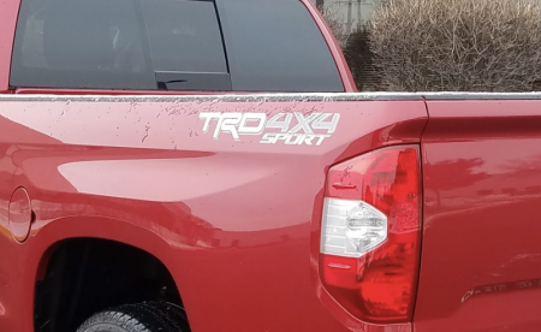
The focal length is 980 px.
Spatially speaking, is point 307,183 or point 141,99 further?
point 141,99

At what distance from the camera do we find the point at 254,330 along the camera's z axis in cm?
242

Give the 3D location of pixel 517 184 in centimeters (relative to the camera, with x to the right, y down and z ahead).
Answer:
(60, 5, 240)

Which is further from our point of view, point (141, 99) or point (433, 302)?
point (141, 99)

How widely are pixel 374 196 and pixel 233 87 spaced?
1966 mm

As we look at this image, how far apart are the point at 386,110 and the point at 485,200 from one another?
0.34 m

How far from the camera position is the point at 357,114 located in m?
2.27

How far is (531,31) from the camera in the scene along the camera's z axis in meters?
9.11

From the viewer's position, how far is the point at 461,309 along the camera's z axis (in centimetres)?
235

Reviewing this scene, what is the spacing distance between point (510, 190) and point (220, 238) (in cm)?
72

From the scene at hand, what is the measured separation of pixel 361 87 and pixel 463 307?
850 cm

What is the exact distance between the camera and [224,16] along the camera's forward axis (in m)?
4.20

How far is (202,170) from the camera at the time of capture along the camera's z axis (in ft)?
8.44

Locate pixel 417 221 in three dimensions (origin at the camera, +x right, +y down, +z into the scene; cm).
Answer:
(34, 13, 225)

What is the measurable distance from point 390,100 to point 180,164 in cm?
66

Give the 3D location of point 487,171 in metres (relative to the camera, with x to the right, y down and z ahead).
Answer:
(0.52, 0.01, 2.35)

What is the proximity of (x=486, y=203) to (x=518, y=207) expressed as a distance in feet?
0.34

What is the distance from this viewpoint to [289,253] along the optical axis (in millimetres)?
2324

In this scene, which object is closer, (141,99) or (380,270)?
(380,270)

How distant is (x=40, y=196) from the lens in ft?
10.1

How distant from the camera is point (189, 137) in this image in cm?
264
